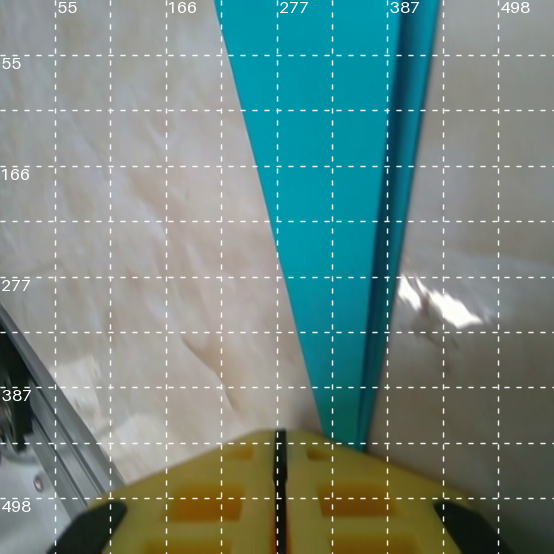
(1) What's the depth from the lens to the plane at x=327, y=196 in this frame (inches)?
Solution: 2.9 inches
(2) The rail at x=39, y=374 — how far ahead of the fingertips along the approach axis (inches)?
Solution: 5.2 inches
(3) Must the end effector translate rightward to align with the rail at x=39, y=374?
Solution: No
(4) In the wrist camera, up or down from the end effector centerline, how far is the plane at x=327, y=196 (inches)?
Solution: 2.1 inches up
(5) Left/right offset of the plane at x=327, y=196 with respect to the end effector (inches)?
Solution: 0.3 inches to the right
